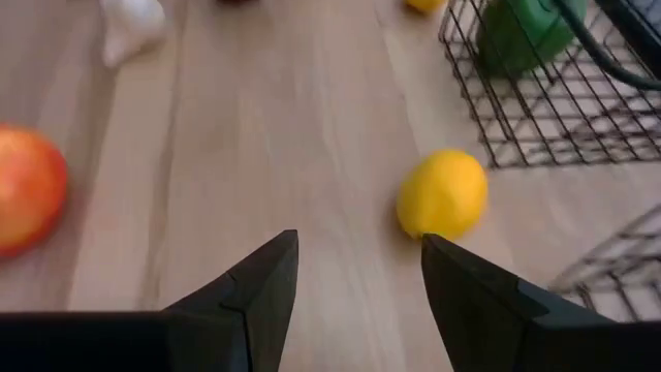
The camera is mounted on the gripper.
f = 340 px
Operator: Which would survive longer if the image were gradually cropped from the right: the red apple @ <33, 164> or the lemon @ <441, 197>?
1. the lemon 2. the red apple
Robot: 2
Operator: Say the red apple @ <33, 164> is blown leftward. Does it drift toward the edge or the middle of the image?
1. the middle 2. the edge
Robot: 2
